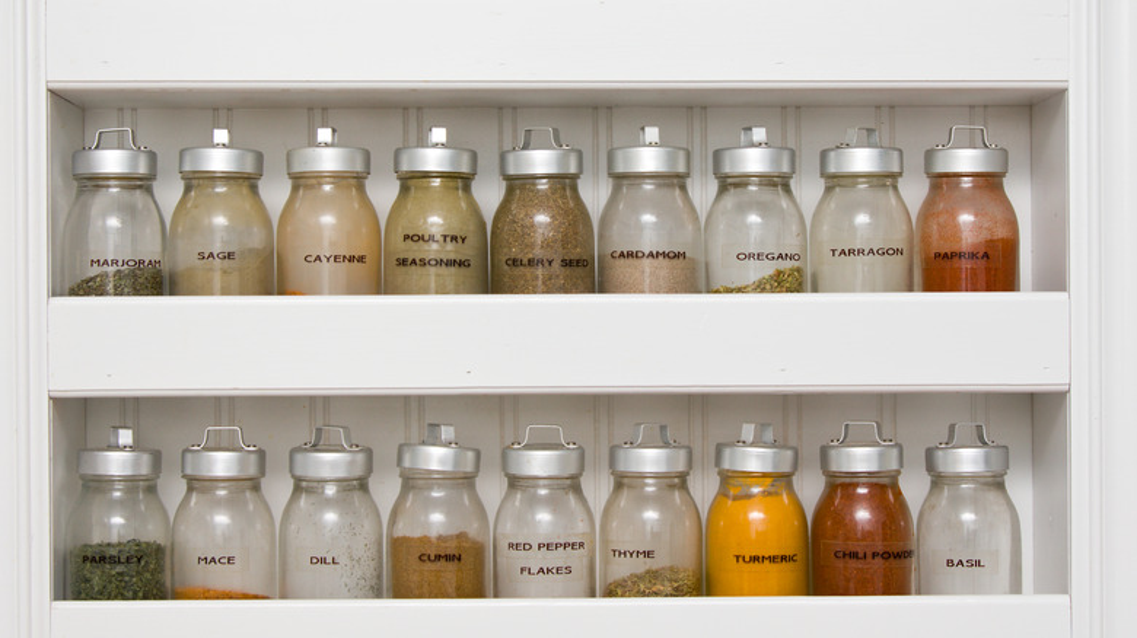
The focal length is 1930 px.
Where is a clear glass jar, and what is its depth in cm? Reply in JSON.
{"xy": [118, 526], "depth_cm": 108.2}
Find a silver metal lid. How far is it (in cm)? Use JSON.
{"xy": [967, 453], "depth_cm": 108.2}
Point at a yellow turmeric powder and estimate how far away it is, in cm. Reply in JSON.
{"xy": [757, 538], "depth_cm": 107.2}
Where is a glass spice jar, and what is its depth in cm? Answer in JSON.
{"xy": [650, 520], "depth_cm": 108.1}
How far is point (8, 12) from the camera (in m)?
1.067
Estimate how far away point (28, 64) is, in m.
1.072
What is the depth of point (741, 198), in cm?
109.6
